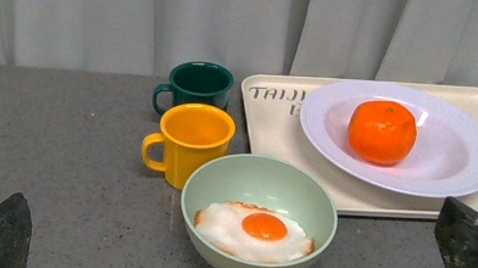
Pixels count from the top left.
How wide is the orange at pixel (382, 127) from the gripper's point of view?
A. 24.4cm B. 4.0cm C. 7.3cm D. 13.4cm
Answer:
C.
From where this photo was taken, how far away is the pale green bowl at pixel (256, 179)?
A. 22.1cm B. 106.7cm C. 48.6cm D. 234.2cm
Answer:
C.
